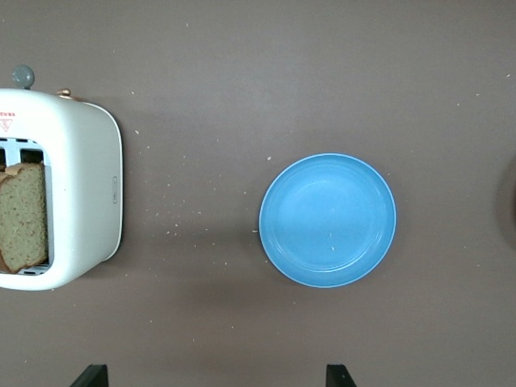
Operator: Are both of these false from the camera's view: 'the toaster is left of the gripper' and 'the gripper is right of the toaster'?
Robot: No
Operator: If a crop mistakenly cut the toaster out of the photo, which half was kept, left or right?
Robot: Right
